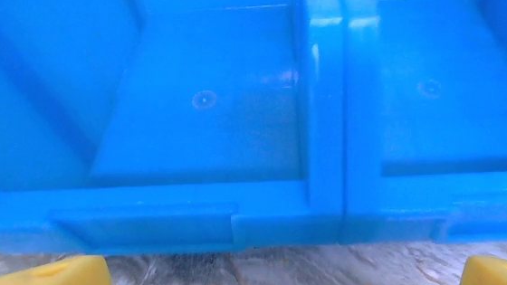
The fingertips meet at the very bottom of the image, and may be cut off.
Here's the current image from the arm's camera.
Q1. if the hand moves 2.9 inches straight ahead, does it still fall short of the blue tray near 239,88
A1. yes

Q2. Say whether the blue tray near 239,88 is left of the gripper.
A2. yes

